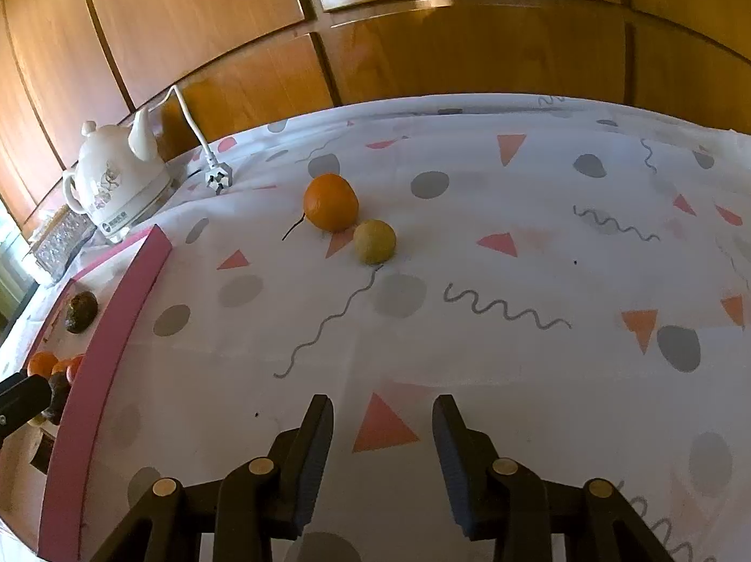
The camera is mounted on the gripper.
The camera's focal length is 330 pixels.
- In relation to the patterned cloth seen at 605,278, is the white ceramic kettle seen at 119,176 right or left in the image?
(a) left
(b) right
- (a)
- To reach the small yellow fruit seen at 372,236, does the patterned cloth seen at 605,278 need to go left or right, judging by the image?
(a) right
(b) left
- (b)
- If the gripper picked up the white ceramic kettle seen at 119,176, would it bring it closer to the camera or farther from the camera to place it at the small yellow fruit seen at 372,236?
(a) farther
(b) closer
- (b)
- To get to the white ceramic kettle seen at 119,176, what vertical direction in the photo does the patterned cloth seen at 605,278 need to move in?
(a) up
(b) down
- (a)
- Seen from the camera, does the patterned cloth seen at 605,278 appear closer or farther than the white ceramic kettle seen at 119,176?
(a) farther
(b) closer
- (b)
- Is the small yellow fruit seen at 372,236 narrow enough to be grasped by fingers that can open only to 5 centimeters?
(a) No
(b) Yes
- (b)
